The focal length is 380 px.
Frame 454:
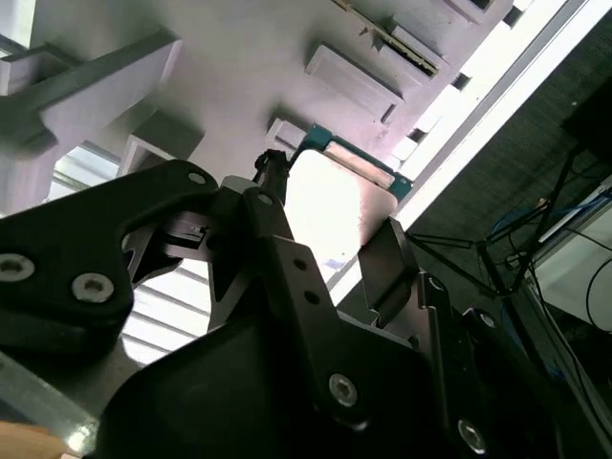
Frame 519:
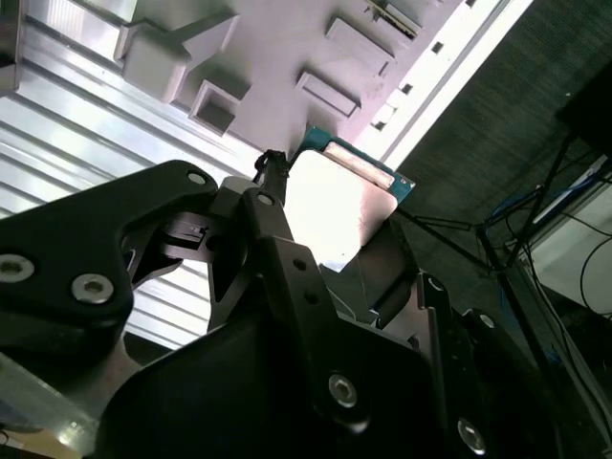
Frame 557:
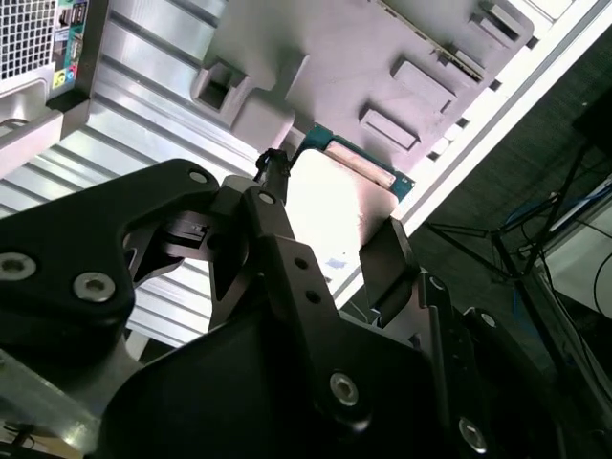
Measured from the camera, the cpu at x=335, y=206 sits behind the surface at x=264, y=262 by 2.3 in.
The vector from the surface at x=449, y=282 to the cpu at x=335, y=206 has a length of 60.4 in.
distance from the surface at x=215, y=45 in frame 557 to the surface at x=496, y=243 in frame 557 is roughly 45.4 in
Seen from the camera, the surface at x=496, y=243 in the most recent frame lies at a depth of 47.9 in.
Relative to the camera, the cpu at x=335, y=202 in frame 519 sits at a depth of 5.7 in.
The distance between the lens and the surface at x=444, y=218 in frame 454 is 49.8 in.
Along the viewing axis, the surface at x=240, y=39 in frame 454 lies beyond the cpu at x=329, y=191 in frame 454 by 2.6 in.
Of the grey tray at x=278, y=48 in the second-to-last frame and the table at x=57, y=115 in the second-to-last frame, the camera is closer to the grey tray.
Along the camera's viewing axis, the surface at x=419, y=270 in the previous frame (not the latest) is 5.0 in out.
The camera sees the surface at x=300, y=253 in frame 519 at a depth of 3.7 in.
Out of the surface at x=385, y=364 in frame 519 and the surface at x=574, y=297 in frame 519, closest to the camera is the surface at x=385, y=364 in frame 519.
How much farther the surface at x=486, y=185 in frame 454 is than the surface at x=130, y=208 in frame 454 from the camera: 43.3 in.
